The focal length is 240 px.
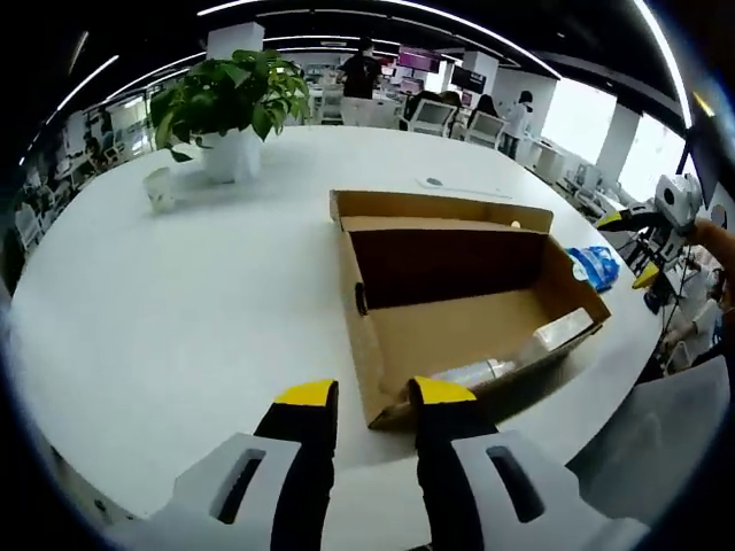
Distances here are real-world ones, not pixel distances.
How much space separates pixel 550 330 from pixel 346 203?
0.314 m

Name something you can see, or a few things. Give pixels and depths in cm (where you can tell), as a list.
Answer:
- potted plant (230, 109): 29.9 cm
- shoe box (461, 304): 28.5 cm
- clear-wrapped strip (520, 356)

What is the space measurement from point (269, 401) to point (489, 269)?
0.294m

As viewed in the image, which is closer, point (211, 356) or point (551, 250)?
point (211, 356)

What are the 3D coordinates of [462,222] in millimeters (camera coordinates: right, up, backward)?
(154, 92, -408)

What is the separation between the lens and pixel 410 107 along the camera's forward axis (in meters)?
2.203

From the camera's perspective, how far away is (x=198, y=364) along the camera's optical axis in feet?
0.608

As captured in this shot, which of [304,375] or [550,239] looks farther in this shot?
[550,239]

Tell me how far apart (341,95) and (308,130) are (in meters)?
2.159

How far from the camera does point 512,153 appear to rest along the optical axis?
9.986 feet

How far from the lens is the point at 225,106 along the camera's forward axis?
28.8cm

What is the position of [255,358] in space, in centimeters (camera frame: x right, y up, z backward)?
(-11.7, -8.3, -20.6)

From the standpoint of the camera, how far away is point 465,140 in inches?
107.80

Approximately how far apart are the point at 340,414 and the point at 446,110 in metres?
2.823

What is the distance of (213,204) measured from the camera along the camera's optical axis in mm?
381

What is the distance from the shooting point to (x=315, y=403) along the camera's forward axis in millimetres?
80

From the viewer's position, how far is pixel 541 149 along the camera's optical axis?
356.3 cm

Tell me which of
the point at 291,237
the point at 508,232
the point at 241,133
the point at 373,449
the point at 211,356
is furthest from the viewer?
the point at 241,133
